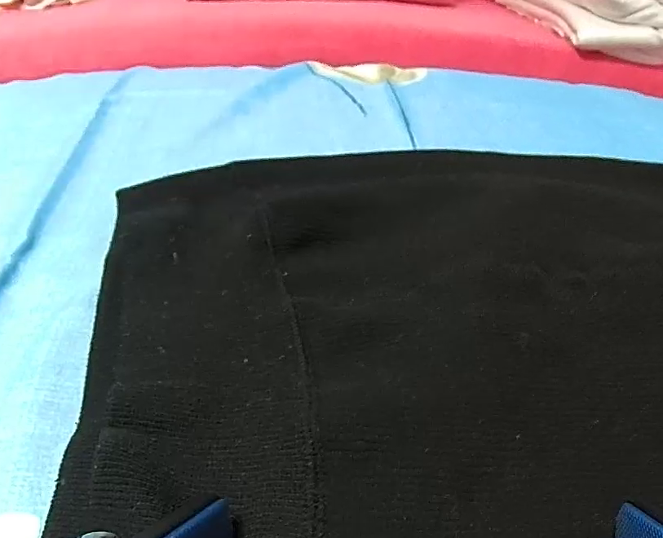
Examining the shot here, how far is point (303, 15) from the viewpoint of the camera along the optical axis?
0.92 m

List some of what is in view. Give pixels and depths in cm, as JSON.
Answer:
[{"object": "rolled towel", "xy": [633, 6], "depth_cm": 91.6}, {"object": "red bed", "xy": [240, 35], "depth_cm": 88.8}, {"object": "black pants", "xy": [487, 359], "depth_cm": 19.6}]

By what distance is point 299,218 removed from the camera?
27.5cm

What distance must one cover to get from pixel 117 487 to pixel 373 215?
17.2cm

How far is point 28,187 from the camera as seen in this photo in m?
0.34

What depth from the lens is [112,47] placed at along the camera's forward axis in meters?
0.86

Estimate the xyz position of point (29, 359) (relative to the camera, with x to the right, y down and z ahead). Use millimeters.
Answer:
(-118, 31, 214)

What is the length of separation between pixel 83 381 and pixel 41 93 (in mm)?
358

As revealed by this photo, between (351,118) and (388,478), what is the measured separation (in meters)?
0.31

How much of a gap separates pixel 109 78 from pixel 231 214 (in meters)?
0.29

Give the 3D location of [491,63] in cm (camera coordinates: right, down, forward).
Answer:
(25.1, -34.6, 94.9)

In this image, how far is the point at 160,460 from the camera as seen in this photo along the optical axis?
0.529 feet

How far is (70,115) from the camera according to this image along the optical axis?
0.42 m

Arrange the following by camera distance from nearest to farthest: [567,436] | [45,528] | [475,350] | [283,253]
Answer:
[45,528], [567,436], [475,350], [283,253]

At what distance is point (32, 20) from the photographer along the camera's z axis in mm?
893

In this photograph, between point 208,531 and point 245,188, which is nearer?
point 208,531

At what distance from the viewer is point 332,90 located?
0.47 meters
